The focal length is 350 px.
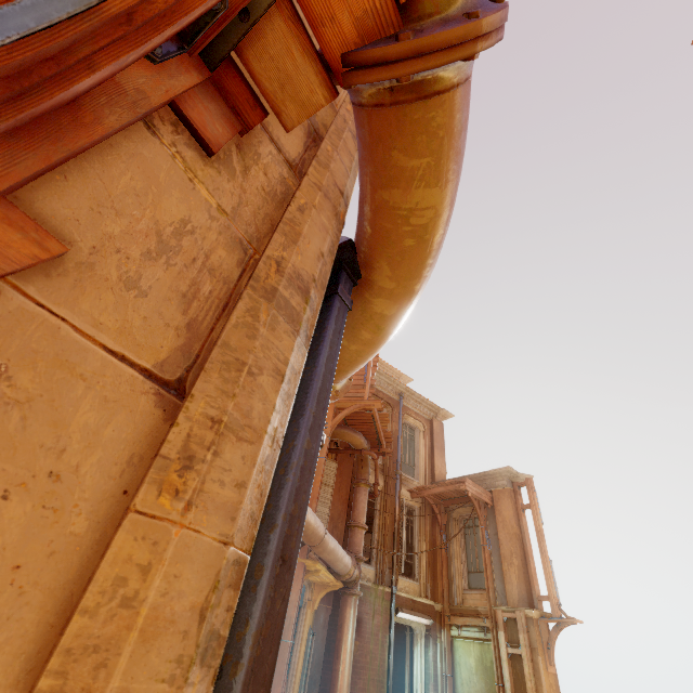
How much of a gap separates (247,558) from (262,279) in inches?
33.4

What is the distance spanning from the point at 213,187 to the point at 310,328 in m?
0.62

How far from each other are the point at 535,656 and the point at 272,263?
14.2 meters

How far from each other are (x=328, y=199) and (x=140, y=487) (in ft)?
5.22

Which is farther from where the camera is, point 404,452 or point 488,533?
point 404,452

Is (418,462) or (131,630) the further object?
(418,462)

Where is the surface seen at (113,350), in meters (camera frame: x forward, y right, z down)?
(0.82, -0.55, 0.01)

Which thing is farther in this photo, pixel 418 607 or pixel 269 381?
pixel 418 607

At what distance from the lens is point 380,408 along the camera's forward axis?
11.4 metres

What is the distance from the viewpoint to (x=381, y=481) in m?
14.2

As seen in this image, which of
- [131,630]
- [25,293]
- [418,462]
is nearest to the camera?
[131,630]

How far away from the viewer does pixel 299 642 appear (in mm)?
9039

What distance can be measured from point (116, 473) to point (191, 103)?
4.06ft

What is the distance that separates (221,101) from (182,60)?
20 centimetres

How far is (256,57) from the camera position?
50.6 inches

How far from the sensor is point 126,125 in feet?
3.19

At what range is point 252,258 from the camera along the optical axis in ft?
4.43

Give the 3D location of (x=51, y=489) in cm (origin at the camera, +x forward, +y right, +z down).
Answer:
(66, -56, 27)

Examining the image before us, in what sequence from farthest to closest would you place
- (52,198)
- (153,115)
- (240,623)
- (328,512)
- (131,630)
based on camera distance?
(328,512) > (153,115) > (240,623) > (52,198) > (131,630)

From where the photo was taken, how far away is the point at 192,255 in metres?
1.10

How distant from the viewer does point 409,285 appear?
2.03m

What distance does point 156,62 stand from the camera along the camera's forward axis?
1.08m

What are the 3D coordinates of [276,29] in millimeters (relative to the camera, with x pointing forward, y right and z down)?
(1217, -245, -1112)
